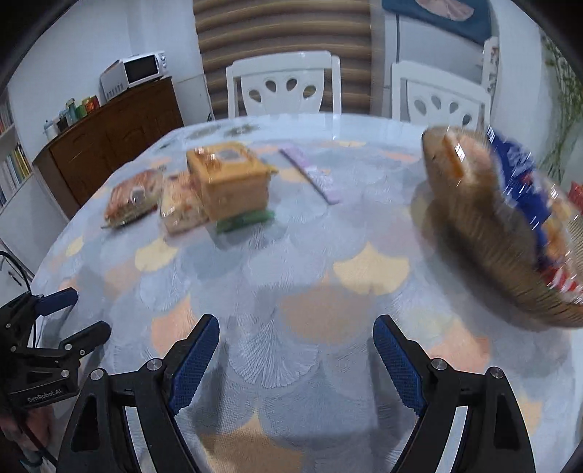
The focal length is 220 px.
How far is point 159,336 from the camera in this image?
0.135 m

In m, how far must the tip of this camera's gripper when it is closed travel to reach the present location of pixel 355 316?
0.040

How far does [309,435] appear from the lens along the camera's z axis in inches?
3.66

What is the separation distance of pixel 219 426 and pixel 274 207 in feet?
0.612

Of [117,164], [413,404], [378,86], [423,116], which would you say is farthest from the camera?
[117,164]

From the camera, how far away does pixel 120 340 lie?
13.1 centimetres

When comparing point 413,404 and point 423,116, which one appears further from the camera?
point 423,116

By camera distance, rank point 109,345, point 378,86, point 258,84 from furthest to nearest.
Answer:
point 378,86 > point 258,84 > point 109,345

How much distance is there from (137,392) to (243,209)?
0.149 m

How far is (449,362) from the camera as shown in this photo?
106mm

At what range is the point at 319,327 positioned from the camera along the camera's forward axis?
0.442 ft

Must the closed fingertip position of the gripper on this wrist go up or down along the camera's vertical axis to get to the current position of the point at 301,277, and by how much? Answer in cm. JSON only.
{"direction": "up", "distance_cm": 2.2}

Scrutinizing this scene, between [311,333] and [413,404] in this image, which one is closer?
[413,404]

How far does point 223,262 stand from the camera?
0.572 feet

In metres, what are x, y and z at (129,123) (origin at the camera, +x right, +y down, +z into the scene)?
(-1.022, -0.834, 0.939)

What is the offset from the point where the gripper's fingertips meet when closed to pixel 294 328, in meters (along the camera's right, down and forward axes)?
(0.000, 0.008, 0.006)

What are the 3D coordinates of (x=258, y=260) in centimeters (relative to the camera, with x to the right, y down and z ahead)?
(-2.6, 0.3, 17.2)

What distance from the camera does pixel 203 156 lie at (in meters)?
0.166

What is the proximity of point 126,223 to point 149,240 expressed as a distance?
72mm

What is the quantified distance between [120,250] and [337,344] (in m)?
0.236

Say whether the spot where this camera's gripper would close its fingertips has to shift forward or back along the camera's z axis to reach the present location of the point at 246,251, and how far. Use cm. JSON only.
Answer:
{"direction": "forward", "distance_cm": 5.0}

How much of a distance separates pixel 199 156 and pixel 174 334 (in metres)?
0.143

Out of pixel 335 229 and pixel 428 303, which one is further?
pixel 335 229

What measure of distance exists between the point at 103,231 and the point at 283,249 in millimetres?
254

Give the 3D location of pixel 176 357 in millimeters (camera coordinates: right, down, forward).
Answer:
(-47, 40, 75)

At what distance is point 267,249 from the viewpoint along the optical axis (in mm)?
179

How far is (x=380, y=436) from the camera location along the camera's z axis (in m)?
0.087
